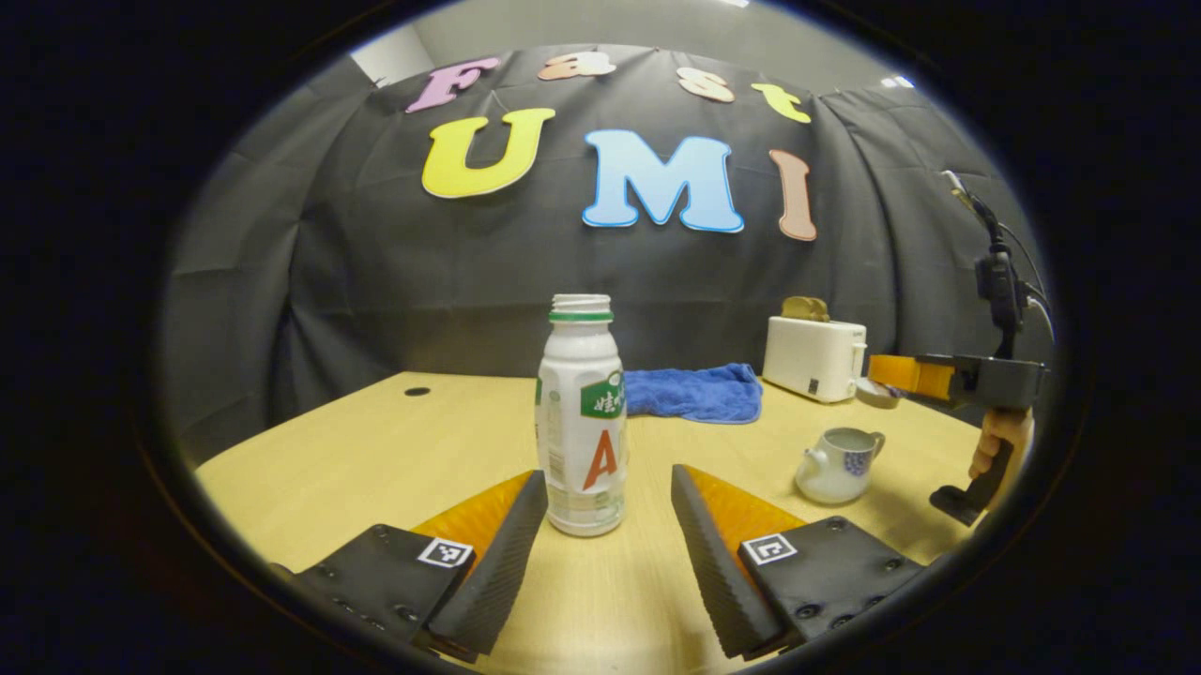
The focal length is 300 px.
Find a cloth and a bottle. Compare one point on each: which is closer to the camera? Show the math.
Cloth: pixel (715, 395), depth ≈ 49.9 cm
Bottle: pixel (582, 378), depth ≈ 17.6 cm
Compare the depths: 17.6 < 49.9
Answer: bottle
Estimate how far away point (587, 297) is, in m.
0.183
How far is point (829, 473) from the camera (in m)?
0.186
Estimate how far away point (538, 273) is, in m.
0.619
